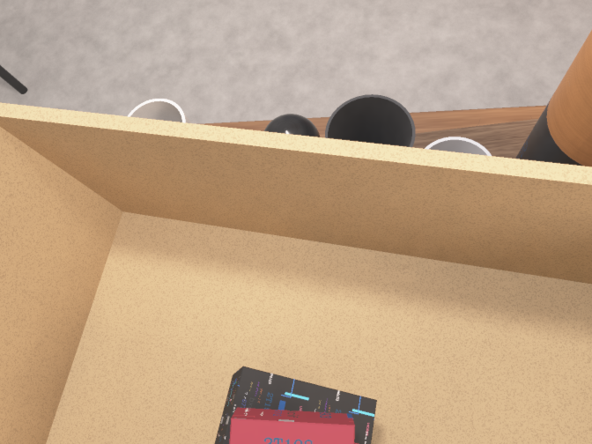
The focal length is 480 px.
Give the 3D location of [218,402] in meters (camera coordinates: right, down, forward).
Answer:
(-0.077, 0.181, 0.485)

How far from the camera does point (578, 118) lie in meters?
0.321

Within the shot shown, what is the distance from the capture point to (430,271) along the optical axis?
493mm

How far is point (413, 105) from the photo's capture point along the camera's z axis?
1.349 m

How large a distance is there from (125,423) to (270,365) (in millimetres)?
160

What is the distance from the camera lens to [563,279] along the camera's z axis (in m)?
0.469

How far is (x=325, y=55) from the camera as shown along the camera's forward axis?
1.453 meters

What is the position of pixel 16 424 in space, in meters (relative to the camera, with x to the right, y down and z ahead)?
(-0.262, 0.190, 0.454)

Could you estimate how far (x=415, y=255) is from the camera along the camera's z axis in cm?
49.7

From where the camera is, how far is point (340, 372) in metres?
0.475

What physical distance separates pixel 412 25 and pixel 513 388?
4.105 feet

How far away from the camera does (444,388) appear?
0.455 metres

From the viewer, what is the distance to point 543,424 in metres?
0.432

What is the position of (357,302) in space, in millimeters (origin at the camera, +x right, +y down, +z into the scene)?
(63, 83, 494)

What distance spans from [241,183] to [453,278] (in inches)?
9.46

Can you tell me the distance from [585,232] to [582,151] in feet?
0.193

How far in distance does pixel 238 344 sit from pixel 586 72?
385mm

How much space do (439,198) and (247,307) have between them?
0.252 m
